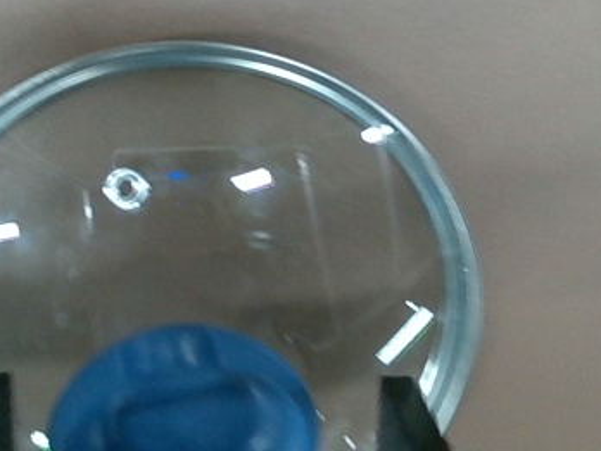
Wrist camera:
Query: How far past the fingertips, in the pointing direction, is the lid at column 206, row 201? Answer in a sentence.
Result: The approach-axis offset between the TCP and the lid at column 206, row 201 is 1.6 inches.
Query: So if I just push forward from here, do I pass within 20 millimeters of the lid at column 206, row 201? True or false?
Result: false
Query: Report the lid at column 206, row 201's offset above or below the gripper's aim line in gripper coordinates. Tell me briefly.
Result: Move 1.6 inches up.
